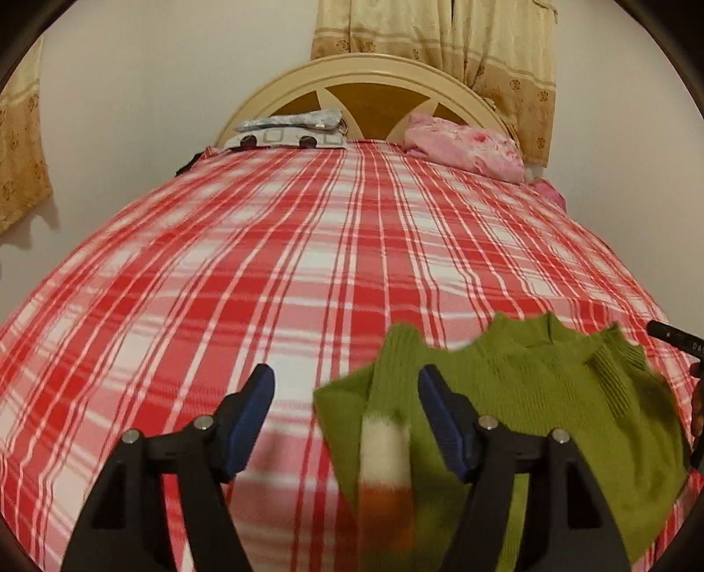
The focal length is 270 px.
In this image, the depth of point (198, 286) is roughly 26.6 cm.
Of point (222, 325) and point (414, 510), the lower depth value goes to point (414, 510).
From the viewpoint of this photo, point (265, 307) is 24.5 cm away.
The depth of point (283, 93) is 109.3 cm.
The distance between the lens and point (175, 146) is 125.2 cm.
The photo places point (391, 246) at a depth of 35.9 cm.
Measured point to point, point (391, 246) and point (222, 325) are 24.1 cm apart.
Point (414, 510) lies at a distance from point (265, 307) of about 20.7 cm.
